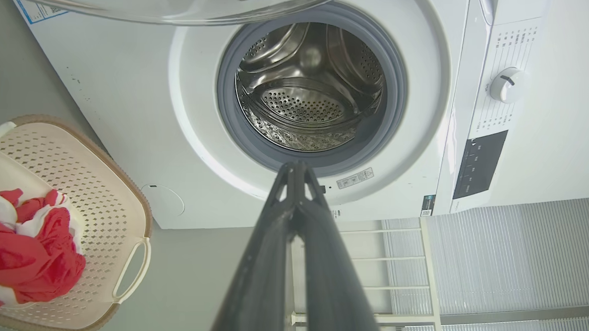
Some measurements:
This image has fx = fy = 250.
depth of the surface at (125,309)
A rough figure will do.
0.6 metres
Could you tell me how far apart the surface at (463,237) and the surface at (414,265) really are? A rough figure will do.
0.4 metres
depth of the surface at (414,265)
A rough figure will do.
2.0 metres
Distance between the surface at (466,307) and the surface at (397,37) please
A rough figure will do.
2.2 metres
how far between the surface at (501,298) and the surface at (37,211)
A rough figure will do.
2.5 metres
